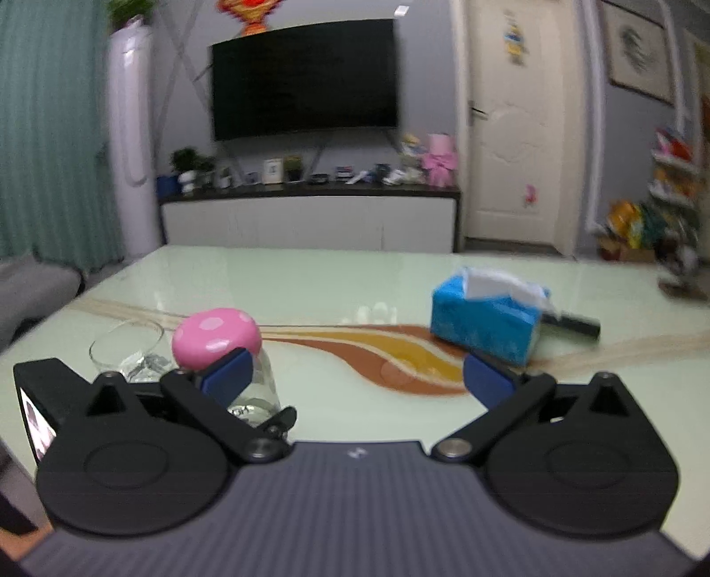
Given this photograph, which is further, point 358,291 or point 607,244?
point 607,244

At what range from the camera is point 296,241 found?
2.015 metres

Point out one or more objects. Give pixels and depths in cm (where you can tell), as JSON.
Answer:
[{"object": "pale green glass table", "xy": [337, 289]}, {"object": "dark remote", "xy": [572, 323], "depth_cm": 38.9}, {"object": "bottle", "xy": [257, 391]}]

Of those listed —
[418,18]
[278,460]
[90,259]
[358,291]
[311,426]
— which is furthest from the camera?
[90,259]

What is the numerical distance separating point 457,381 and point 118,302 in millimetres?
619

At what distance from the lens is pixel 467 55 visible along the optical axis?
1.744 meters

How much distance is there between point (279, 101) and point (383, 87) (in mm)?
695

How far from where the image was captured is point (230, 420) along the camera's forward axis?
65 millimetres

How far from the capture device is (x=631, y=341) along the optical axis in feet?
1.185

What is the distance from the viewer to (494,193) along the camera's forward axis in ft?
7.761

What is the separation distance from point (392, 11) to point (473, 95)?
87.6 centimetres

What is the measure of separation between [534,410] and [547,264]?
2.247 feet

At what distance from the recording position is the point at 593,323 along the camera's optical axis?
1.246 feet

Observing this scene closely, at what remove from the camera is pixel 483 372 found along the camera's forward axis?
0.341 ft

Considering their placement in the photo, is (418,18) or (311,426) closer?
(311,426)

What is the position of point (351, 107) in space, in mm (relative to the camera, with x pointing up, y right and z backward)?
(1108, -50, -1888)

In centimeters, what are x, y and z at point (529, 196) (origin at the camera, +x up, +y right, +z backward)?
(68.6, 139.5, -235.3)

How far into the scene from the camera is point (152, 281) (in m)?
0.616
